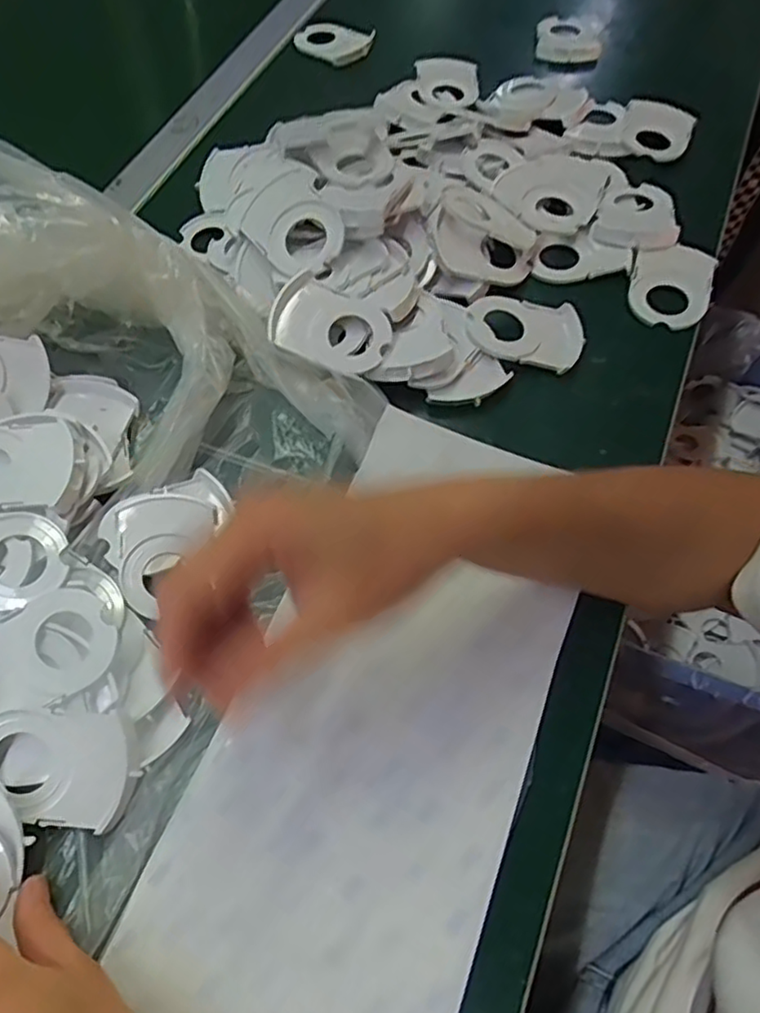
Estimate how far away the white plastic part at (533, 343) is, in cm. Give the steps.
Endpoints: (466, 328), (585, 341)
Real span ≈ 8.5 cm
Span in the image = √((585 − 466)² + (341 − 328)²) = 120 px
Focal length ≈ 640 px
Depth = focal length × real span / span in the image = 640 × 8.5 / 120 = 45.3 cm
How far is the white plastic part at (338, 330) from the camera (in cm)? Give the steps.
Endpoints: (275, 301), (385, 352)
Real span ≈ 8.2 cm
Span in the image = √((385 − 275)² + (352 − 301)²) = 121 px
Depth = focal length × real span / span in the image = 640 × 8.2 / 121 = 43.4 cm
